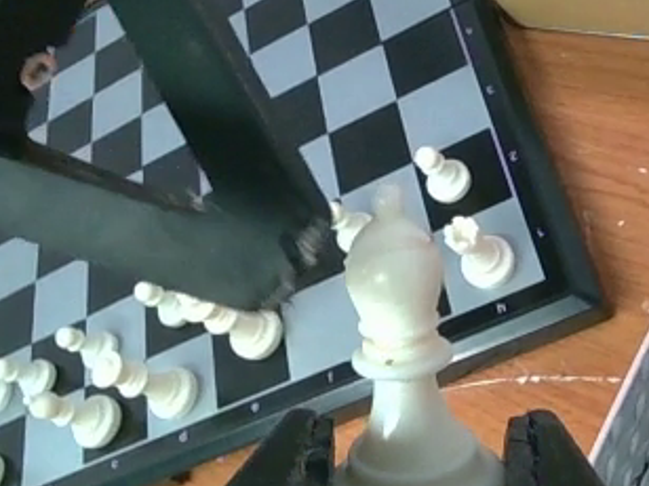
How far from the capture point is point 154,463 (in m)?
0.31

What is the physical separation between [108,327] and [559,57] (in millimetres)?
212

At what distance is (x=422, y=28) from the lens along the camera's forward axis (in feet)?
1.08

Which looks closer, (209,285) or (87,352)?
(209,285)

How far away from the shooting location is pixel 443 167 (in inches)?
11.12

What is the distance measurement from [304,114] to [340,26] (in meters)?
0.04

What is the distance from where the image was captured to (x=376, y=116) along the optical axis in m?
0.32

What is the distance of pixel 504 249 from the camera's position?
0.866 ft

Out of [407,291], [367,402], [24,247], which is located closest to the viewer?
[407,291]

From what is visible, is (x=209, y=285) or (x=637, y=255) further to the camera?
(x=637, y=255)

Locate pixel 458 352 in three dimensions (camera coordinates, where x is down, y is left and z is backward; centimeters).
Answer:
(3.5, -4.3, -26.5)

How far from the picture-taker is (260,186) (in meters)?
0.10

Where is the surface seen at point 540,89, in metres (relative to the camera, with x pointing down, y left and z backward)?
(-0.059, -0.083, -0.306)

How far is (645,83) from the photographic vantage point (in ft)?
0.93

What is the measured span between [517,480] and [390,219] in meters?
0.03

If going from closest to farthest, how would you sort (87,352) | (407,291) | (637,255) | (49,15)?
1. (407,291)
2. (49,15)
3. (637,255)
4. (87,352)

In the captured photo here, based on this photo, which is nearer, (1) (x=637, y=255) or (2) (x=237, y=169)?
(2) (x=237, y=169)

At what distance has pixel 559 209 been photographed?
0.867 ft

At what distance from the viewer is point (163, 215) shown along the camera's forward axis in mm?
110

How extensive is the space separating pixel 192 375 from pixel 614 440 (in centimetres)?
16.2

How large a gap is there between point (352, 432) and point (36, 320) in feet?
0.55

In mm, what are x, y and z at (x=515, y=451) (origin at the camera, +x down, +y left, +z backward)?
(20, -19, -82)

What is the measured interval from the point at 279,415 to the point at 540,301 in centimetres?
9.8
